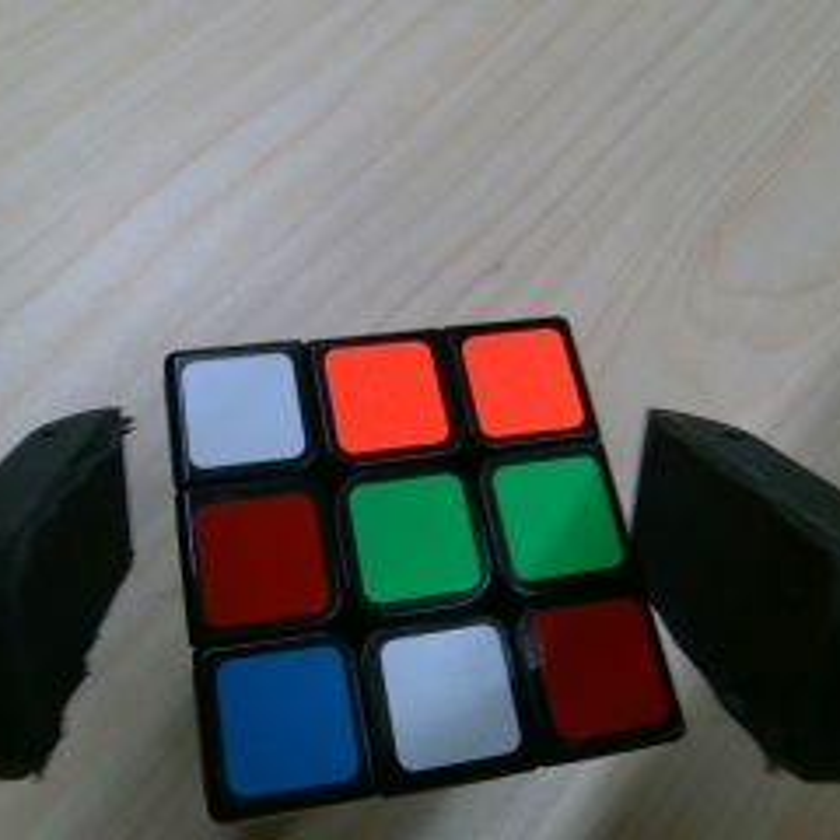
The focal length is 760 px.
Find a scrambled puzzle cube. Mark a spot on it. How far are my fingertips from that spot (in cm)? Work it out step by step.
Where the fingertips would meet: pixel (383, 470), depth: about 11.4 cm
Scrambled puzzle cube: pixel (418, 558), depth: about 9.3 cm
Ahead = object depth - fingertip depth = 9.3 - 11.4 = -2.1 cm
Right of the fingertips: about 0.2 cm
Down from the fingertips: about 0.9 cm
Straight-line distance = sqrt(ahead^2 + right^2 + down^2) = sqrt((-2.1)^2 + 0.2^2 + 0.9^2) = 2.3 cm
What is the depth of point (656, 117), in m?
0.195
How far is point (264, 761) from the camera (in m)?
0.083
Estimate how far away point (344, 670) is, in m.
0.087
